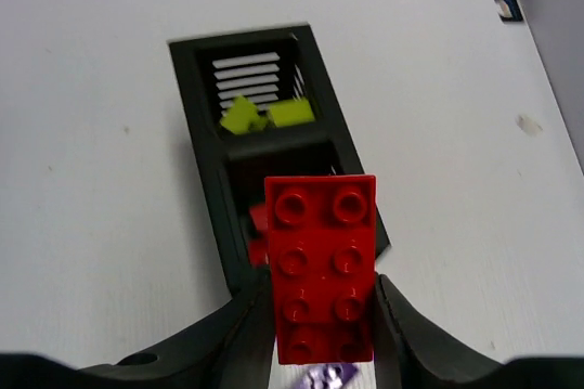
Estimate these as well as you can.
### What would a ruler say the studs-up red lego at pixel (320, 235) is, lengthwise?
approximately 62 mm

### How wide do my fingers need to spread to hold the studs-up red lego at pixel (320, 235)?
approximately 32 mm

